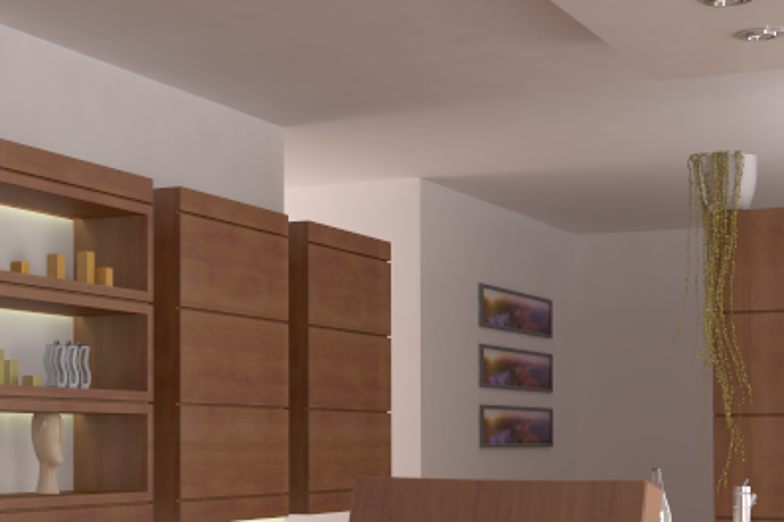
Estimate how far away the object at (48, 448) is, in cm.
569.7
